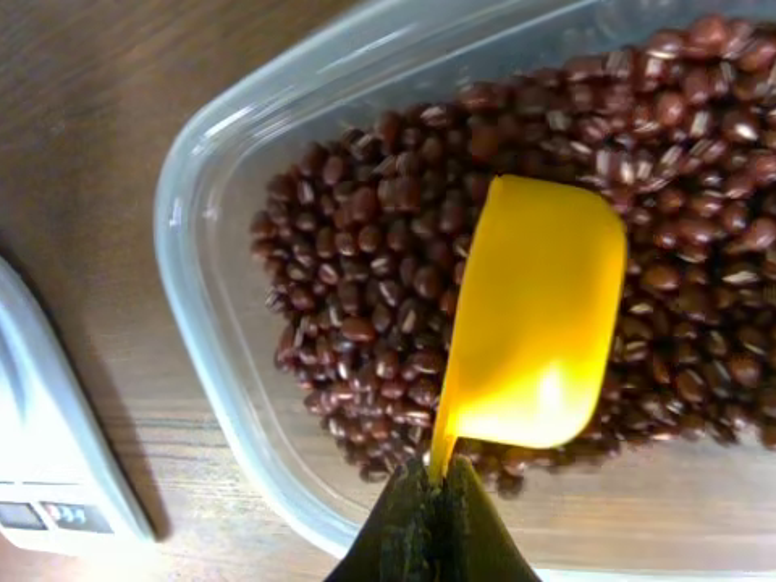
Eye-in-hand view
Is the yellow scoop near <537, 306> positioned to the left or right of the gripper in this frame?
Right

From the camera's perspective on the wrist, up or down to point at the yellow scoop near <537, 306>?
Up

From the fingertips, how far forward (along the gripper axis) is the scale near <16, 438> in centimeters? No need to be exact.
16 centimeters

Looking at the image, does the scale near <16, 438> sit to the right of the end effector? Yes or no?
No

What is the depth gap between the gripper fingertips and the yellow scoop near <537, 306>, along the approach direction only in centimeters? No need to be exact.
2 centimeters

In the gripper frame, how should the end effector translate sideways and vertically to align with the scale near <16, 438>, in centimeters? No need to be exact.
Left: 24 centimeters, down: 13 centimeters

